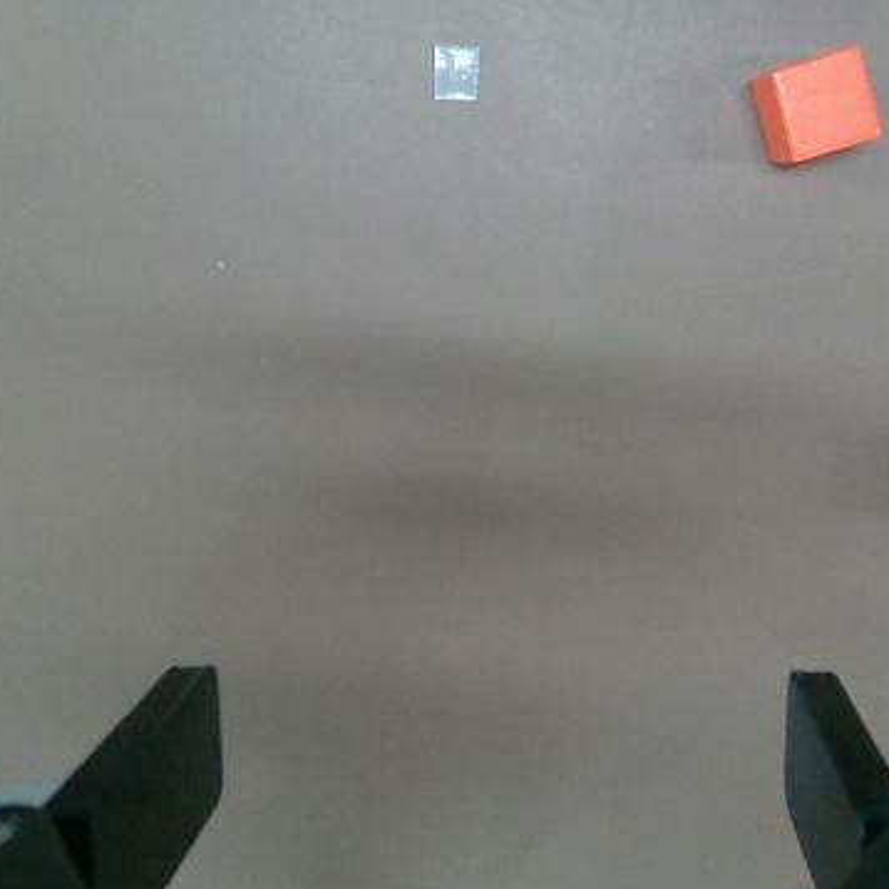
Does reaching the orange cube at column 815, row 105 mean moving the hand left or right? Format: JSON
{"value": "right"}

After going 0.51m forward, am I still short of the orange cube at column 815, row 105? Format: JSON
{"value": false}

